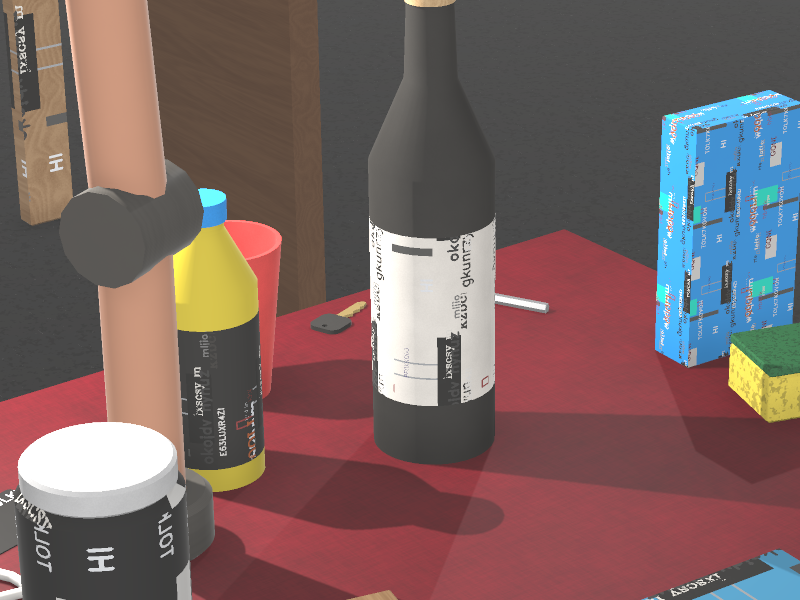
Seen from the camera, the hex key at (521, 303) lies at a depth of 1.66 m.
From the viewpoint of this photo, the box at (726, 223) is 1.55 m away.
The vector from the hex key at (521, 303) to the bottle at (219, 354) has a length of 0.34 m.
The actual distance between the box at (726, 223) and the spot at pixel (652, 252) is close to 2.42 m.
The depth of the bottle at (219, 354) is 1.39 m.
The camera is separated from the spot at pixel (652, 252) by 3.96 m.
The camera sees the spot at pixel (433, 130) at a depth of 1.38 m.
